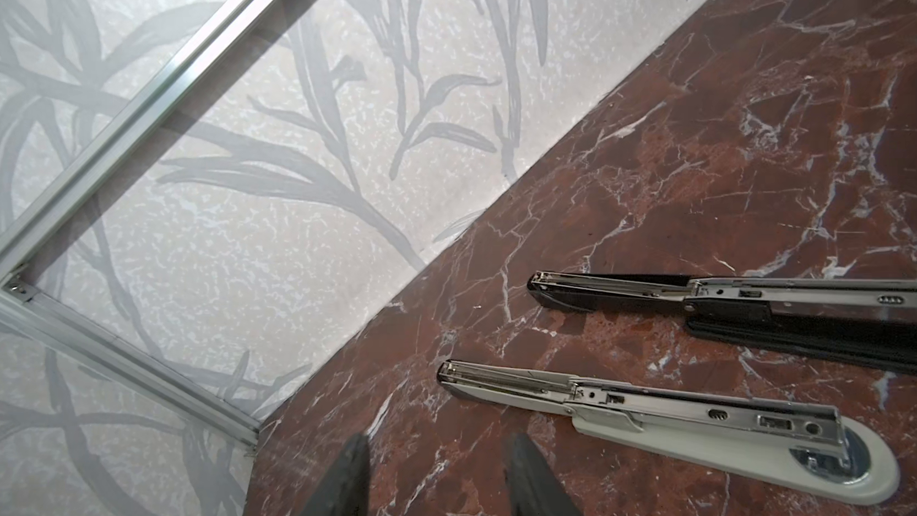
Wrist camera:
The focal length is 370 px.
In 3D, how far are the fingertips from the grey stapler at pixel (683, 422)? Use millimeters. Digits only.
192
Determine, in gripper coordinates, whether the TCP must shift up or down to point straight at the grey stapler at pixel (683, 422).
down
